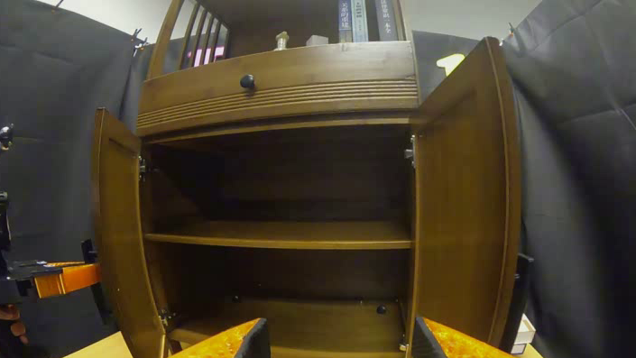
camera range to the surface at [163, 96] (millimeters): 527
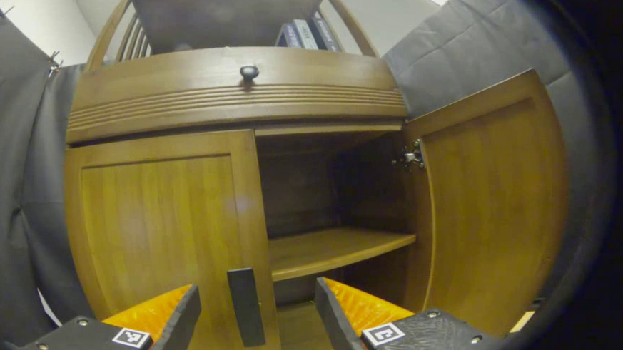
camera range to the surface at [127, 323] (millimeters): 61
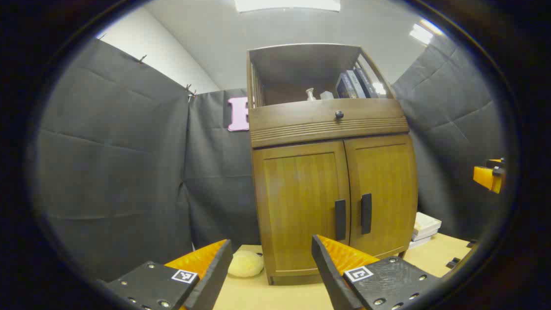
camera range to the surface at [208, 173] (millimeters): 1121
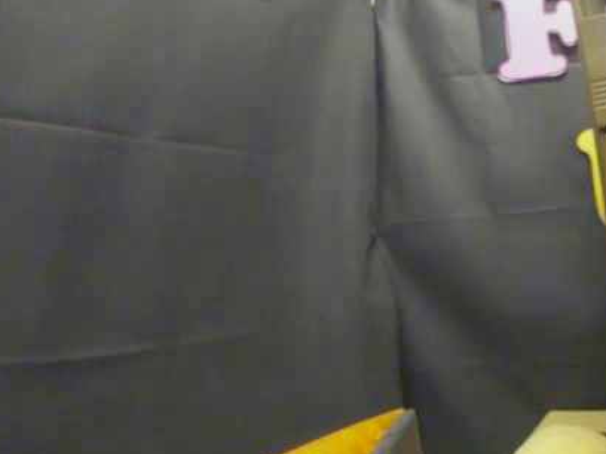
camera range to the surface at [547, 238] (millimeters): 1029
